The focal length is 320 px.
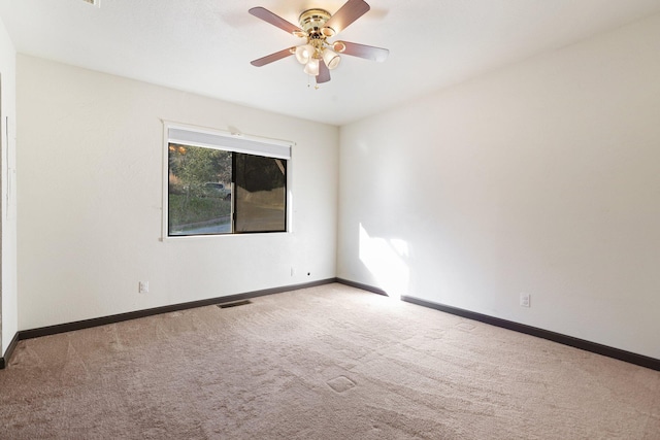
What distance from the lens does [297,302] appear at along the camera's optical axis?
14.0 feet

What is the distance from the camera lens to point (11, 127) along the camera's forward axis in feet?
9.05

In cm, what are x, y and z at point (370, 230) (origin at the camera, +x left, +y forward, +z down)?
(-62, 485, 16)

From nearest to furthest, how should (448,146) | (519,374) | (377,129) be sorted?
(519,374) < (448,146) < (377,129)

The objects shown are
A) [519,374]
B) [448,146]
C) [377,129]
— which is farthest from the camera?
[377,129]

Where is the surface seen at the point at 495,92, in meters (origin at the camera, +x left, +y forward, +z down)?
(-1.74, 3.38, -1.35)

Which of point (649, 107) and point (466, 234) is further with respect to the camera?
point (466, 234)

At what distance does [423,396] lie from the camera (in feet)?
6.94

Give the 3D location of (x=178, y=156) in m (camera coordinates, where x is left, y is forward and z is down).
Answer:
(1.88, 3.98, -0.79)

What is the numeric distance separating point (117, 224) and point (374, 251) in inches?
129

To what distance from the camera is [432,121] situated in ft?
13.0

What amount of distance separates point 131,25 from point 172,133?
56.0 inches

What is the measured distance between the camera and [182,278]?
12.8 feet

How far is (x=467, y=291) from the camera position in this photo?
3.63 metres

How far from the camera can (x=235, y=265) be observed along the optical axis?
4.33 m

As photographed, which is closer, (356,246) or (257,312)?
(257,312)

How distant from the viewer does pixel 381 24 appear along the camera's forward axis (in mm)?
2484

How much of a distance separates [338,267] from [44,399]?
3.94 metres

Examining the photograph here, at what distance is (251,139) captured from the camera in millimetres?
4457

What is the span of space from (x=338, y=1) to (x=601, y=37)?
2.26 meters

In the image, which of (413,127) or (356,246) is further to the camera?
(356,246)

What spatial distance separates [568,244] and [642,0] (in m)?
1.89

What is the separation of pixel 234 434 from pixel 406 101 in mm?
3992
